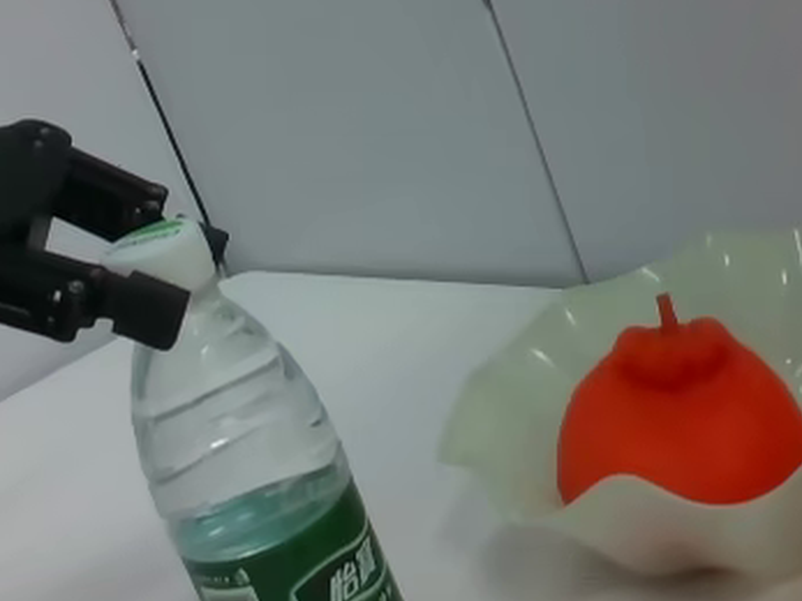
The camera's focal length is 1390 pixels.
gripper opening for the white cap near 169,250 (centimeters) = 2.8
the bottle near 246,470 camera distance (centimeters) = 42.5
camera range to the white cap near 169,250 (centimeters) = 42.0
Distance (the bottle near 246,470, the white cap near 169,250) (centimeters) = 7.1
